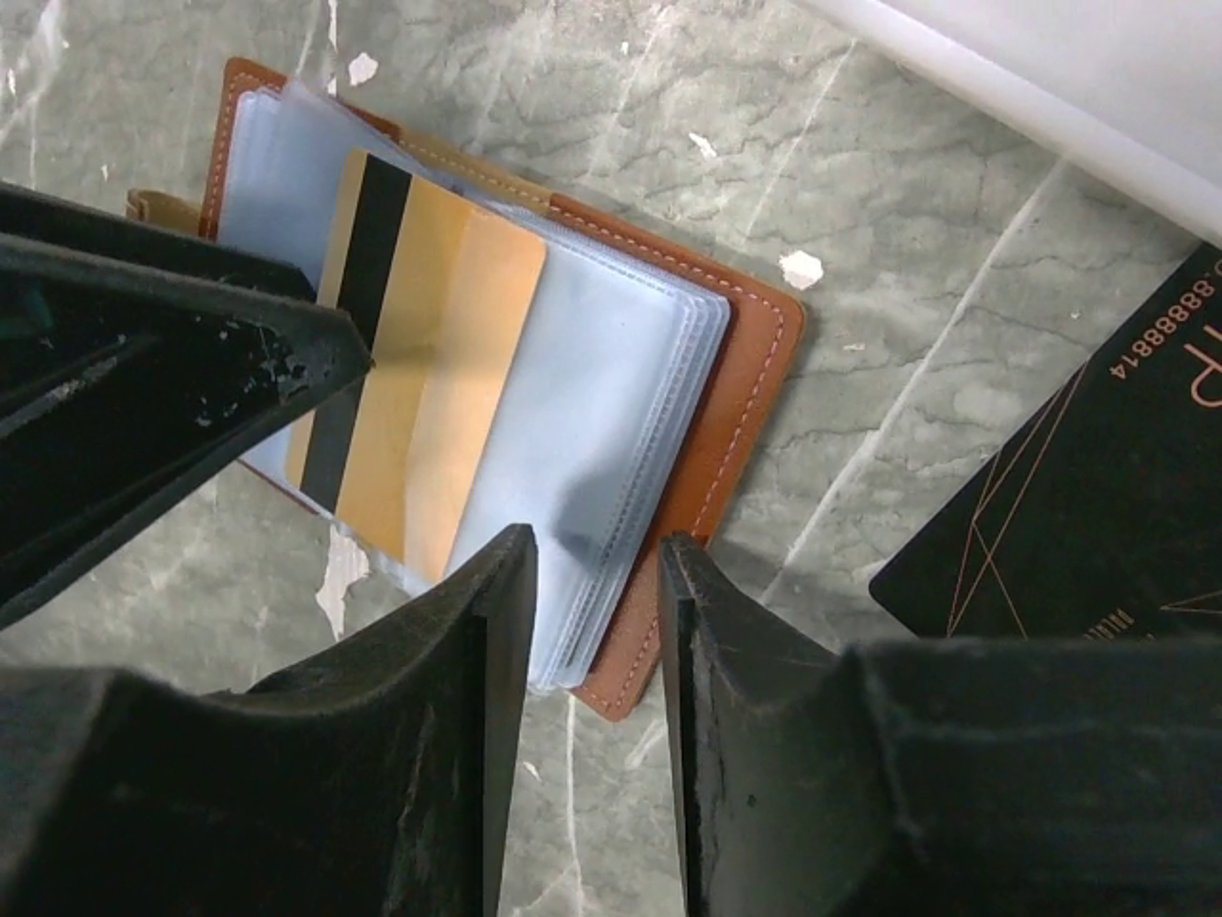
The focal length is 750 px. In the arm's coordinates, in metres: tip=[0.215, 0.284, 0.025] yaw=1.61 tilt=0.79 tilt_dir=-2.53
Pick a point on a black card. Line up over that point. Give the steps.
Black card: at (1089, 497)
Going straight down, the gripper lands at: (619, 531)
Offset right in the picture: about 0.082 m
Offset up in the picture: about 0.017 m
Picture right, in the arm's axes = (cos(yaw), sin(yaw)) = (cos(1.61), sin(1.61)) = (-0.039, 0.999)
Picture up, in the arm's axes = (-sin(yaw), cos(yaw)) = (-0.999, -0.039)
Move = offset right * picture right + offset up * picture up = 0.082 * (-0.039, 0.999) + 0.017 * (-0.999, -0.039) = (-0.020, 0.081) m
Goal = tip + move = (0.215, 0.284) + (-0.020, 0.081) = (0.195, 0.365) m
Distance to move = sqrt((-0.020)^2 + 0.081^2) = 0.083 m
Lined up already (within 0.02 m)? 0.083 >= 0.02, so no
